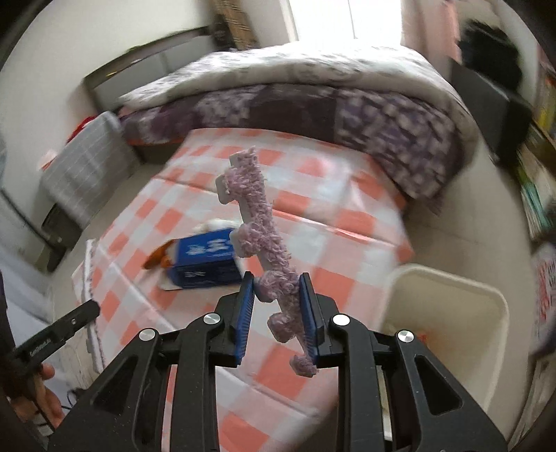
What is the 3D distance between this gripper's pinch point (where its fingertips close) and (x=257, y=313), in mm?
152

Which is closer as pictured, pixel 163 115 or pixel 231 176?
pixel 231 176

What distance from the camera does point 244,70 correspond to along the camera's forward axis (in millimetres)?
575

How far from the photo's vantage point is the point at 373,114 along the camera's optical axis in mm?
393

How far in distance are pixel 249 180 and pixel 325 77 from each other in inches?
20.29

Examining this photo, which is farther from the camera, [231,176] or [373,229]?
[373,229]

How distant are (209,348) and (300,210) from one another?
297 mm

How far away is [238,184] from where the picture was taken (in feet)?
0.379

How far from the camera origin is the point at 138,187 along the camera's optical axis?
109.7cm

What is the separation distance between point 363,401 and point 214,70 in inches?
37.64

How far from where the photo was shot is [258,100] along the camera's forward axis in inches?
20.85

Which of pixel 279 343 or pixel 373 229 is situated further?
pixel 373 229

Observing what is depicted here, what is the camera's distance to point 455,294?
0.710 feet

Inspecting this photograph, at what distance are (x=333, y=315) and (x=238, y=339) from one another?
0.122 feet

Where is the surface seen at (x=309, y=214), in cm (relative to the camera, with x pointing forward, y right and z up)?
(33.7, 4.9, 2.0)

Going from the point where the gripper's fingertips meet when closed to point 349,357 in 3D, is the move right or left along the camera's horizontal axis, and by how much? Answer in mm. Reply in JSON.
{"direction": "right", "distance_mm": 21}

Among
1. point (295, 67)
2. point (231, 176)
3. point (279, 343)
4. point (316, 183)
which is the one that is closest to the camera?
point (231, 176)

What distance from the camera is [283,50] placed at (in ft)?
3.496

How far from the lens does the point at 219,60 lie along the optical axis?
4.617 ft

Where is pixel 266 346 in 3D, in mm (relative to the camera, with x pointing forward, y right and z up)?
(231, -15, -144)

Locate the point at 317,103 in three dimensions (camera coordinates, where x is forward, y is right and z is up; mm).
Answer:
(450, 95, 301)

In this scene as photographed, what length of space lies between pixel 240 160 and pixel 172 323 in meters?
0.272

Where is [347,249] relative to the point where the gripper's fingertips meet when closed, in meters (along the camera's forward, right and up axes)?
(0.158, 0.095, 0.007)

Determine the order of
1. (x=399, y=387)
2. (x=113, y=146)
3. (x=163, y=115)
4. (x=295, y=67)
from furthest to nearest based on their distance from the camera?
1. (x=113, y=146)
2. (x=163, y=115)
3. (x=295, y=67)
4. (x=399, y=387)

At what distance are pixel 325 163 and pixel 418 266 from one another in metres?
0.266

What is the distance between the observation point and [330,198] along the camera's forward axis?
351 millimetres

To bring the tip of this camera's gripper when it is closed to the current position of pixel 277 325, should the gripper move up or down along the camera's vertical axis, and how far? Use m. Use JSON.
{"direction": "down", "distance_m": 0.023}
